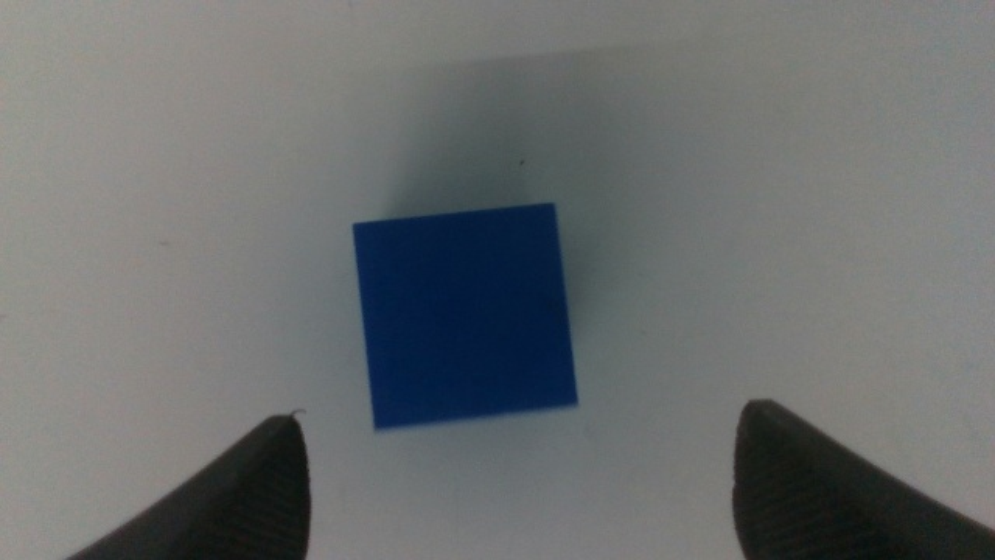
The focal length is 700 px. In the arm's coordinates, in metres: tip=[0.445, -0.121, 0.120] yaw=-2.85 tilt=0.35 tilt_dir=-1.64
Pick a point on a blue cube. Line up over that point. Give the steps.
Blue cube: at (460, 271)
Where the gripper would land: (487, 398)
Offset right in the picture ≈ -0.005 m
Offset up in the picture ≈ 0.032 m
Picture right, in the arm's axes = (cos(yaw), sin(yaw)) = (cos(-2.85), sin(-2.85)) = (-0.958, -0.287)
Picture up, in the arm's axes = (-sin(yaw), cos(yaw)) = (0.287, -0.958)
Move = offset right · picture right + offset up · picture up = -0.005 · (-0.958, -0.287) + 0.032 · (0.287, -0.958) = (0.014, -0.029) m
Target = tip + move = (0.445, -0.121) + (0.014, -0.029) = (0.459, -0.150) m
Length of the move = √(0.014² + (-0.029)²) = 0.032 m
Lined up already (within 0.02 m)? 0.032 ≥ 0.02, so no
